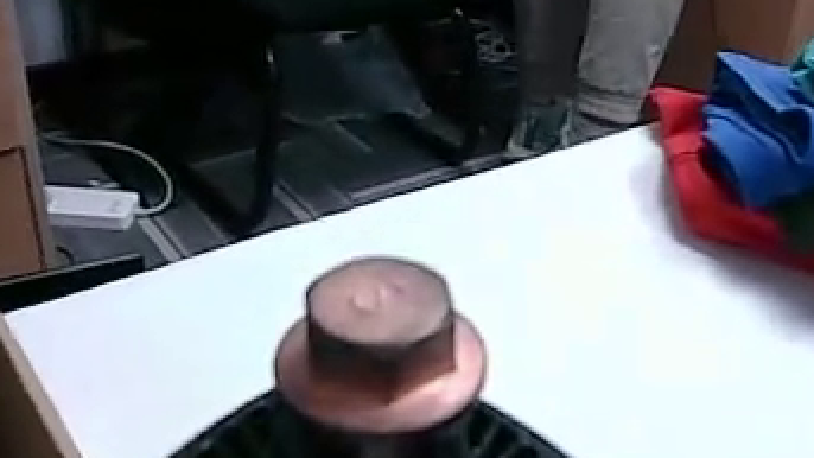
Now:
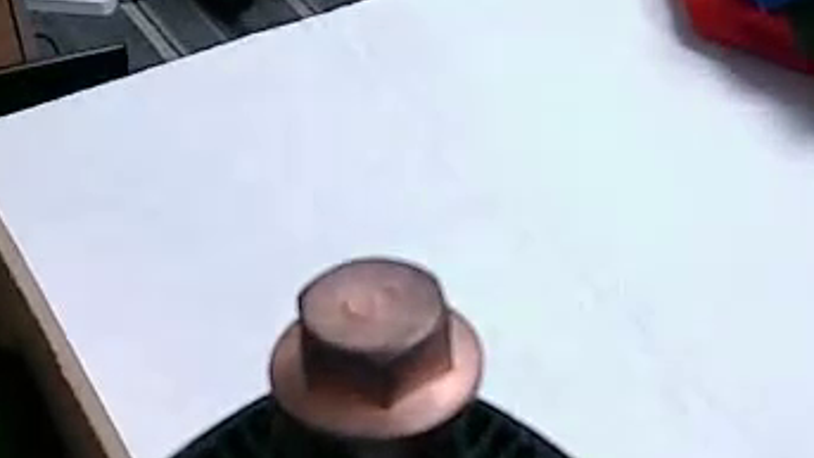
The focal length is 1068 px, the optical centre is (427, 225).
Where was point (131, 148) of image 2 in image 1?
[159, 332]
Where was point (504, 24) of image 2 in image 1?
[509, 222]
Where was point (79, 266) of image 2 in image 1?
[106, 443]
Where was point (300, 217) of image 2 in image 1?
hidden
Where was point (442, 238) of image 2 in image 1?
hidden
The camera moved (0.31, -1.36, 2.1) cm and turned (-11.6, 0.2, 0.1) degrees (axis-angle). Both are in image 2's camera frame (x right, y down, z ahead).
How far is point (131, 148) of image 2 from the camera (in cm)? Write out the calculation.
Same point in image 1: (159, 332)
Lens distortion: small
With the camera's turn undone = (159, 332) rotated by (11.6, -0.2, -0.1) degrees = (155, 116)
Shift in y = 116 - 148 = -32 px
Pixels from centre = 116 - 225 = -109 px
Depth = (focal length × move down - pixels from centre × move ahead) / shift = (1068 × (-1.36) - (-109) × 2.1) / (-32) = (-1452.48 - (-228.9)) / (-32) = -1223.58 / (-32) = 38.2 cm
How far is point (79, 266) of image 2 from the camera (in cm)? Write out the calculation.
Same point in image 1: (106, 443)
Lens distortion: small
With the camera's turn undone = (106, 443) rotated by (11.6, -0.2, -0.1) degrees = (109, 224)
Shift in y = 224 - 266 = -42 px
Pixels from centre = 224 - 225 = -1 px
Depth = (focal length × move down - pixels from centre × move ahead) / shift = (1068 × (-1.36) - (-1) × 2.1) / (-42) = (-1452.48 - (-2.1)) / (-42) = -1450.38 / (-42) = 34.5 cm
